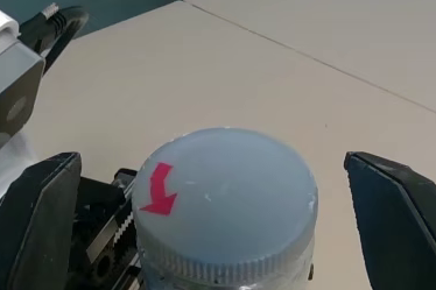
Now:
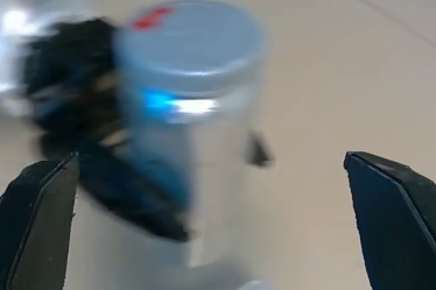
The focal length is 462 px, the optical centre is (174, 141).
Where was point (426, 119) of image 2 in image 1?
hidden
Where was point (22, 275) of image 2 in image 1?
on the gripper
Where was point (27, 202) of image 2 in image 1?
on the gripper
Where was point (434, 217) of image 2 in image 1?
on the gripper
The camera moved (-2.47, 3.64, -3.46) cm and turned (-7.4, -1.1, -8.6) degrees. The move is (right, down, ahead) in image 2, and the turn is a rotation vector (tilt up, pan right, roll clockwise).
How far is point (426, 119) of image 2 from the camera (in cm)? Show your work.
In image 1: hidden, so can't triangulate
Estimated depth ≈ 44.3 cm
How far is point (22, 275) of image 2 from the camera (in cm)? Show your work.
In image 1: it moves with the camera, so can't triangulate
Estimated depth ≈ 8.4 cm
